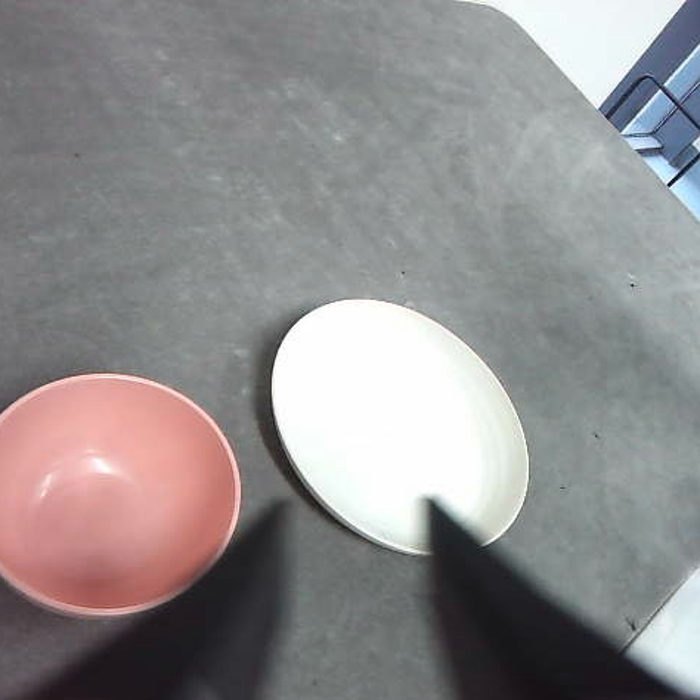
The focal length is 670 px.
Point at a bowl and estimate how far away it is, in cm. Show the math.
Position in the image: (101, 492)
Endpoints: (103, 374), (103, 616)
Size in the image = 616 - 374 = 242 px
Actual size: about 11.6 cm
Distance from the camera = focal length * actual size / size in the image = 670 * 11.6 / 242 = 32.1 cm
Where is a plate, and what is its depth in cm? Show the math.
Position in the image: (397, 420)
Endpoints: (298, 322), (498, 537)
Size in the image = sqrt((498 - 298)^2 + (537 - 322)^2) = 294 px
Actual size: about 19.7 cm
Distance from the camera = focal length * actual size / size in the image = 670 * 19.7 / 294 = 44.9 cm
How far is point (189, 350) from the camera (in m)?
0.441
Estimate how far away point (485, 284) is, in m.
0.638
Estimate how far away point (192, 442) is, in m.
0.361
